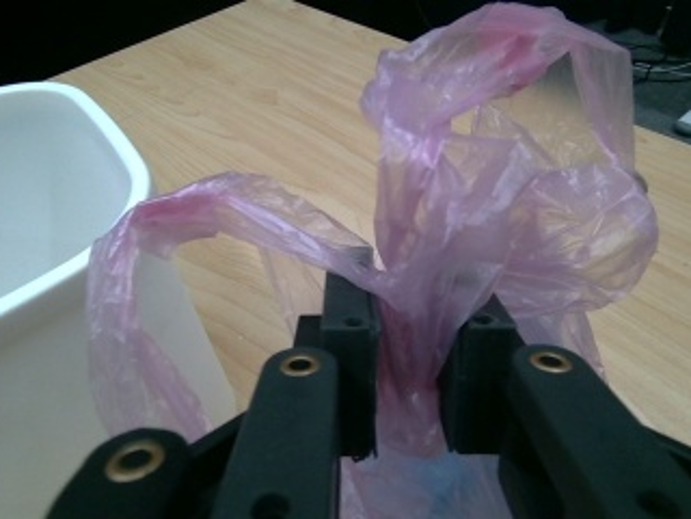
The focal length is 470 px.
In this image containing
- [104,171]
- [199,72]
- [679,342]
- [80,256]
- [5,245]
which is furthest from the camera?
[199,72]

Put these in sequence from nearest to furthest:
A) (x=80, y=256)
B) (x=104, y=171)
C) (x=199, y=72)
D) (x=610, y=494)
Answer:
(x=610, y=494)
(x=80, y=256)
(x=104, y=171)
(x=199, y=72)

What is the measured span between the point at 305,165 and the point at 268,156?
1.44 inches

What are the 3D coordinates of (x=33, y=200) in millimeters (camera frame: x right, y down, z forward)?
(-143, -27, 217)

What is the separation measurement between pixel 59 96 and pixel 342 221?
202 millimetres

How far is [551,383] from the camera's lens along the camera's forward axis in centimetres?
6.4

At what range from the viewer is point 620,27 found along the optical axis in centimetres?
195.6

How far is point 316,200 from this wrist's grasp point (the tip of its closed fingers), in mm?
266

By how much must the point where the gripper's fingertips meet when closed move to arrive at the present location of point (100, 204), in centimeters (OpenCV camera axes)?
(-12.0, -3.1, 9.8)

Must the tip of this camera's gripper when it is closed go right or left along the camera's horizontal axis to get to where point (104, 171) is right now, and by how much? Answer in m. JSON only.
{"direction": "left", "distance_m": 0.110}

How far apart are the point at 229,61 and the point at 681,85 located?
178.9cm

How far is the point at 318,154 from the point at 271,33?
0.858ft

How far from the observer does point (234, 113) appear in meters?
0.461

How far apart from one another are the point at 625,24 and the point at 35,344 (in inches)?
96.06

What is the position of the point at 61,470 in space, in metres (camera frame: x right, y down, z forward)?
(-0.095, 0.070, 0.158)

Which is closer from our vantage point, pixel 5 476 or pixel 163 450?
pixel 163 450

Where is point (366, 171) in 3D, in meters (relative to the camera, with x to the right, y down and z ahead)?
(0.017, -0.072, 0.388)

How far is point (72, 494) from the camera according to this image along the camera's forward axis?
0.050 m

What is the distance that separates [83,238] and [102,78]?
0.386m

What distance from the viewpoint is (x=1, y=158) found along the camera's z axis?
0.201m

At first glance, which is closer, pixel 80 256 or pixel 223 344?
pixel 80 256

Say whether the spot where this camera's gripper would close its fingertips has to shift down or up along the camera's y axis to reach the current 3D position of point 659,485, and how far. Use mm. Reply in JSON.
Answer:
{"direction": "down", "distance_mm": 17}

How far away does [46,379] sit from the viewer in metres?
0.133

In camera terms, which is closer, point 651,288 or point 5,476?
point 5,476

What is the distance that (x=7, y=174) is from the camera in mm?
206

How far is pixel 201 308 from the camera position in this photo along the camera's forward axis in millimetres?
309

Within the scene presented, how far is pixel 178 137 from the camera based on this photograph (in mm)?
440
